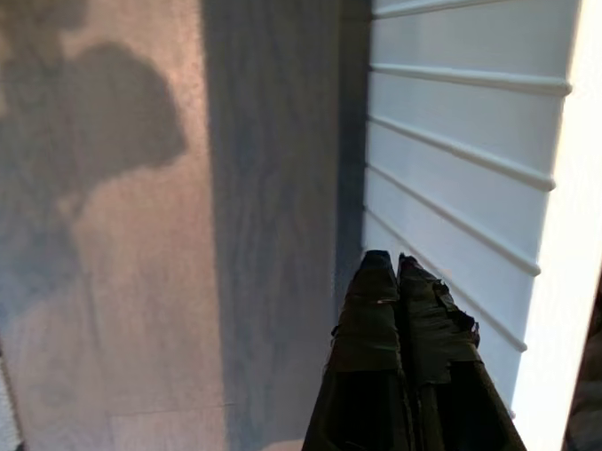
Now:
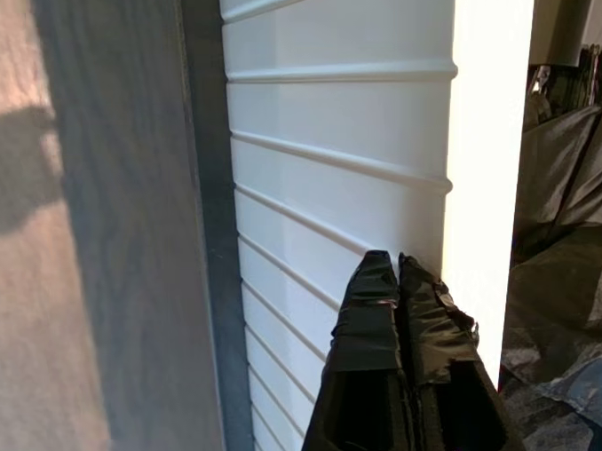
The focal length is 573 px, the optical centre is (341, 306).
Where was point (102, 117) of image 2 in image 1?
[277, 60]
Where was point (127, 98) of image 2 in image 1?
[301, 45]
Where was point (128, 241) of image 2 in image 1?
[284, 178]
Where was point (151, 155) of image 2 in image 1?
[315, 100]
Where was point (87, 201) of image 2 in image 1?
[254, 137]
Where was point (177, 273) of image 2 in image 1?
[322, 214]
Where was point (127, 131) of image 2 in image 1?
[297, 75]
